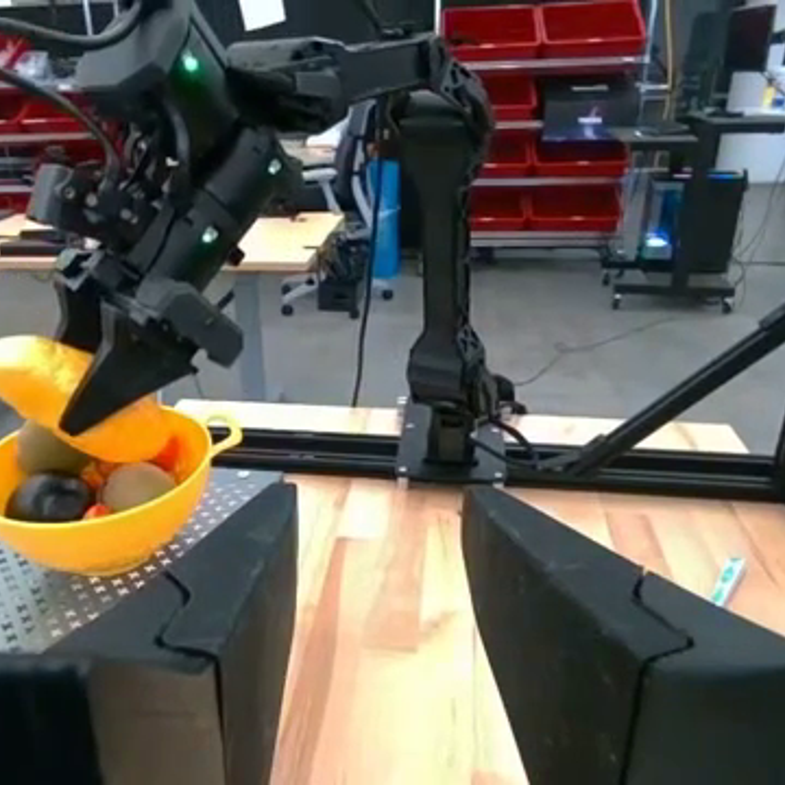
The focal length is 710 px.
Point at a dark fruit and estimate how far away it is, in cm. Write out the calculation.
Location: (55, 498)
Edge pixels: (9, 498), (92, 498)
Size in the image = 92 − 9 = 83 px
Actual size ≈ 5.0 cm
Distance = focal length × actual size ÷ size in the image = 710 × 5.0 ÷ 83 = 42.8 cm
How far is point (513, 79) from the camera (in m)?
4.264
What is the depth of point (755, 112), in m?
3.497
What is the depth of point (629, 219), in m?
4.345
